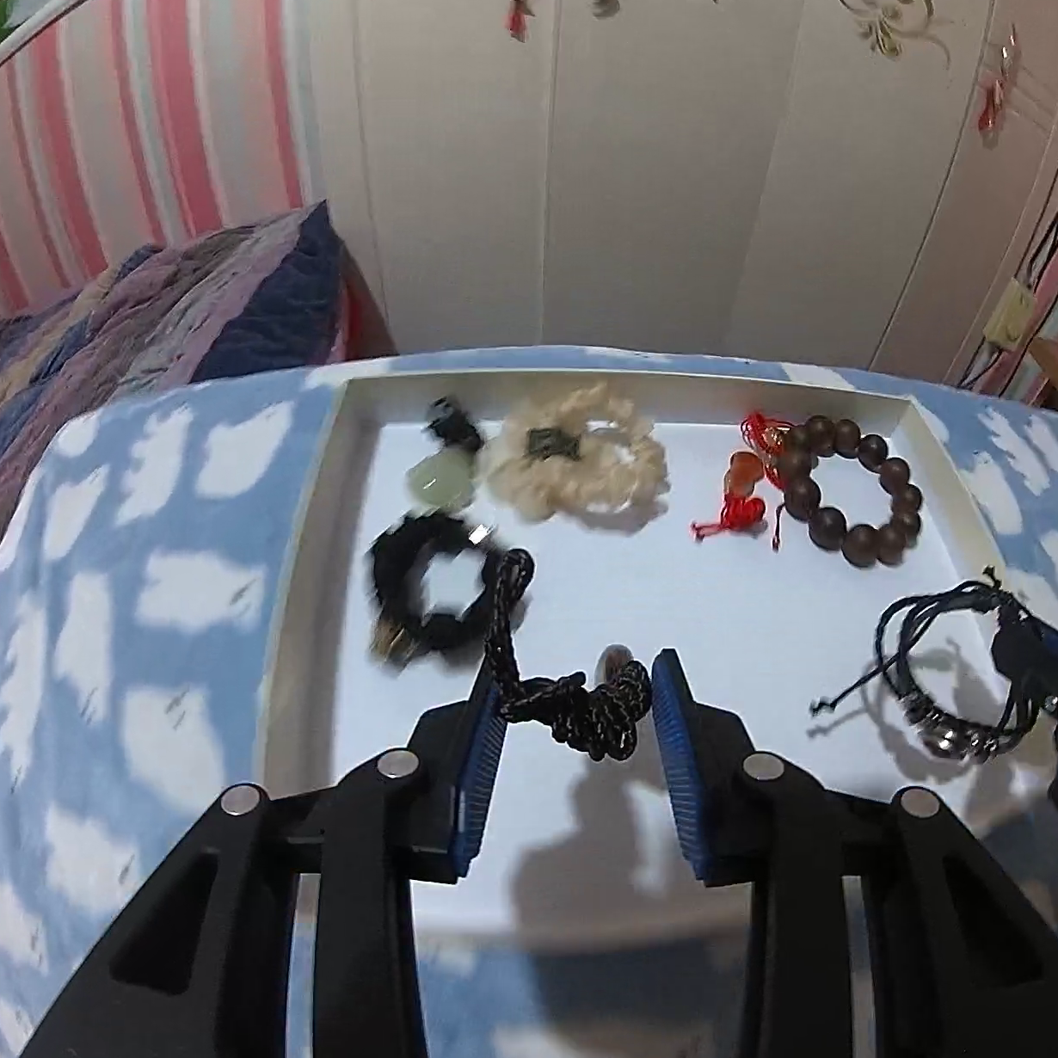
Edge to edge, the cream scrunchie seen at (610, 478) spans 83 mm.
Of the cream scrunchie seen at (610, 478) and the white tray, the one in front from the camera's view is the white tray.
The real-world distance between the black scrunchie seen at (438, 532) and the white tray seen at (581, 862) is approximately 139 mm.
